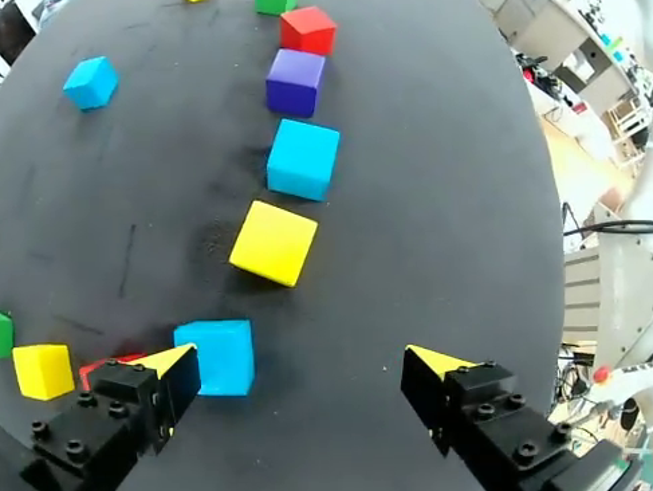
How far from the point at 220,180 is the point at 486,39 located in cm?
35.7

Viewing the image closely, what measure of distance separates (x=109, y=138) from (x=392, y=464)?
0.934 ft

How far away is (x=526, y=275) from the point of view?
174 mm

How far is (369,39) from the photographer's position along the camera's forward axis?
0.642 ft

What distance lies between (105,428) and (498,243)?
223 millimetres

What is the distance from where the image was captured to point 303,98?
0.488 feet

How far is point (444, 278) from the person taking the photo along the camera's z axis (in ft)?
0.53

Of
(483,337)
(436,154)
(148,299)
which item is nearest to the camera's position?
(148,299)

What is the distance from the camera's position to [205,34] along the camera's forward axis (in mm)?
173

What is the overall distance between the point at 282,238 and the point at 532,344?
7.93 inches

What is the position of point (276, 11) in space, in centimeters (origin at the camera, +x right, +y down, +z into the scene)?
(-3.7, -20.4, 18.1)

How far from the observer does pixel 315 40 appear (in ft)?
0.53

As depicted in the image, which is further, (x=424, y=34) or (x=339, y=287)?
(x=424, y=34)

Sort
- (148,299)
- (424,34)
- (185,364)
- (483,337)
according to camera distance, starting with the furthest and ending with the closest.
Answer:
(424,34)
(483,337)
(148,299)
(185,364)

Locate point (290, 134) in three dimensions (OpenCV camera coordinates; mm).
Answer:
(-17, -54, 129)

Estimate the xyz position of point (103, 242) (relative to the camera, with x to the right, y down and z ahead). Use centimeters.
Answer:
(-13.2, -0.2, 13.0)

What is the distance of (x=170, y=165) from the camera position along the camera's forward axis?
14.6 centimetres

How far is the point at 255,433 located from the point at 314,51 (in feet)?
0.82

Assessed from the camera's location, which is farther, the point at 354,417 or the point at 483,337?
the point at 483,337

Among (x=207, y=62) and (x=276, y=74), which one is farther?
(x=207, y=62)

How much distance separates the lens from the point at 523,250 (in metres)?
0.18

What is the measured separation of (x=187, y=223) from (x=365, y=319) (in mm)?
111

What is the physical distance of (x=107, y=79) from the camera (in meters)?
0.14
